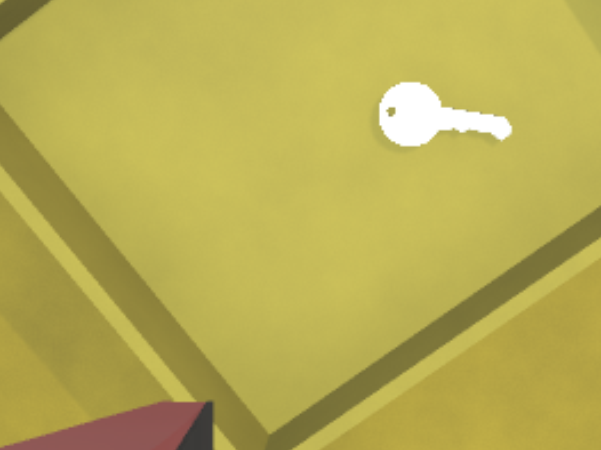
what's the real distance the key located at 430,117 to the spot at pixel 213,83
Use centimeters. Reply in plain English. The real-world distance between the key located at 430,117 and the spot at pixel 213,83 is approximately 8.2 cm.
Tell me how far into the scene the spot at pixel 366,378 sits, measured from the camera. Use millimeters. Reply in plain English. The spot at pixel 366,378 has a depth from the camera of 329 mm.
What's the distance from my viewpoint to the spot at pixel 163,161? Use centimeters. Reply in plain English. The spot at pixel 163,161 appears at a camera distance of 33.3 cm.
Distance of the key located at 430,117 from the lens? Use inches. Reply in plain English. Measured from the camera, the key located at 430,117 is 12.4 in away.
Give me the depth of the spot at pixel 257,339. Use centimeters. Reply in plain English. Looking through the camera, the spot at pixel 257,339 is about 34.3 cm away.
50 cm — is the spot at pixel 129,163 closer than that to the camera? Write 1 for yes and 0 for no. 1
